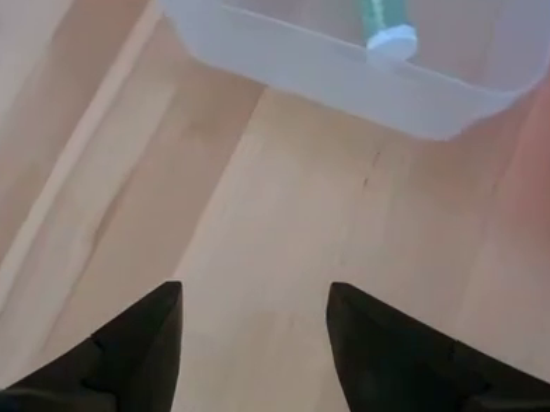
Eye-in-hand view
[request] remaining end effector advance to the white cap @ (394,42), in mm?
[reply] Approx. 162 millimeters.
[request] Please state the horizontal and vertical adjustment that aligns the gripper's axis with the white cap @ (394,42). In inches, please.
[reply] 3.4 inches right and 2.7 inches up.
